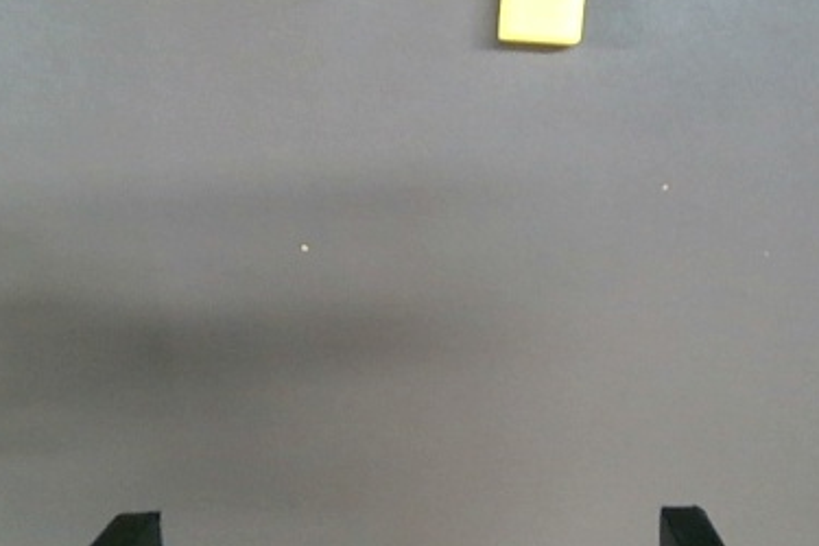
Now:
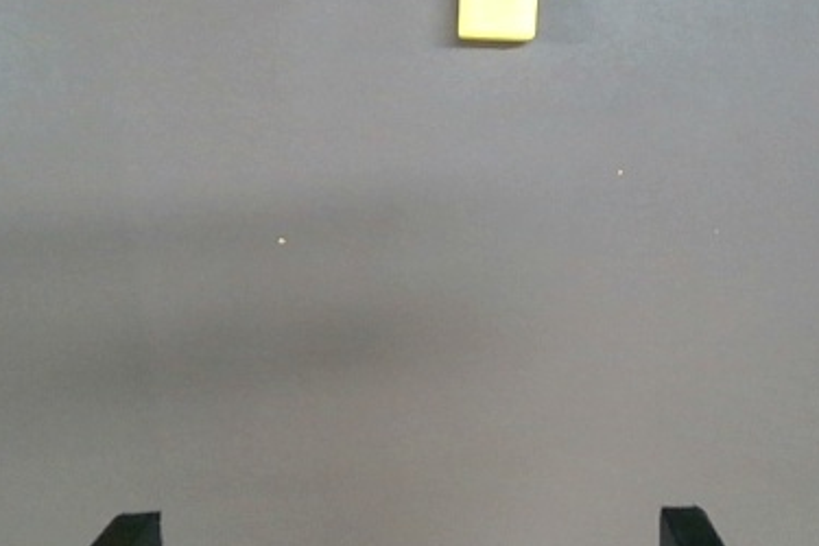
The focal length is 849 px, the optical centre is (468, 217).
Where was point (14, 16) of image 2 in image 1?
[35, 4]
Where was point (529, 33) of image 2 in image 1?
[574, 37]
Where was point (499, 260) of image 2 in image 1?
[533, 276]
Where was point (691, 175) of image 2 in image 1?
[740, 193]
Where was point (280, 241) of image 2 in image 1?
[304, 247]
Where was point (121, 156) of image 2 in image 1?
[141, 153]
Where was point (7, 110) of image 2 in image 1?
[25, 102]
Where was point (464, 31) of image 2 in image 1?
[505, 33]
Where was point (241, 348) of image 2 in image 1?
[259, 358]
